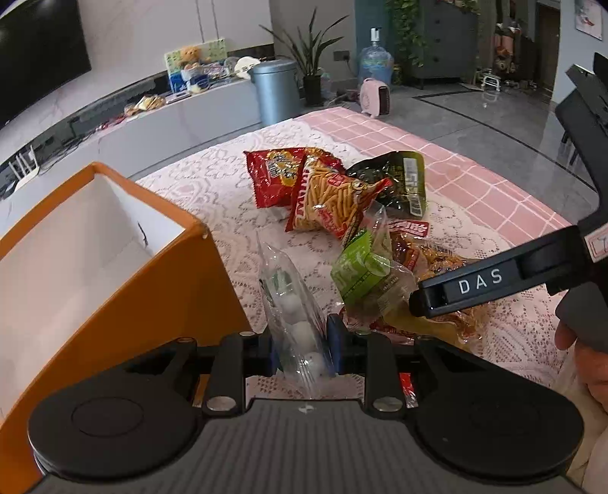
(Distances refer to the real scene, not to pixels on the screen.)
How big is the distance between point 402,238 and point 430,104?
2.098m

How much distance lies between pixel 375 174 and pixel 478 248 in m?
0.134

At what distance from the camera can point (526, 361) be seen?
0.531ft

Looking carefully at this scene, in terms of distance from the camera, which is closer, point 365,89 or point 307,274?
point 307,274

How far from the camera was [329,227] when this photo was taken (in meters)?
0.240

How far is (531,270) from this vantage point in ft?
0.299

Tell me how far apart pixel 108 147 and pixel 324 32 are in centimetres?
168.9

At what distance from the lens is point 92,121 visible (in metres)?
1.234

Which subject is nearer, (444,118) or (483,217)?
(483,217)

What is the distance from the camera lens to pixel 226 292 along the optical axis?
15.8 cm

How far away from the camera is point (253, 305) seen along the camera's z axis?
0.228 meters

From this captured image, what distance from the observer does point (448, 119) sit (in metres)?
1.591

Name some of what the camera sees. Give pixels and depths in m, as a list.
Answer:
- orange box (152, 304): 0.113 m

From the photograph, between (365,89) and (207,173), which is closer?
(207,173)

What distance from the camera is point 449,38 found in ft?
6.360

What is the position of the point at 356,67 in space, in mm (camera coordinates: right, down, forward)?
(438, -1525, 2047)

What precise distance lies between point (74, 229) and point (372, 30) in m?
2.397

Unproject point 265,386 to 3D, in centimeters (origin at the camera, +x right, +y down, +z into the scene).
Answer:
(-2.7, 9.7, 17.9)
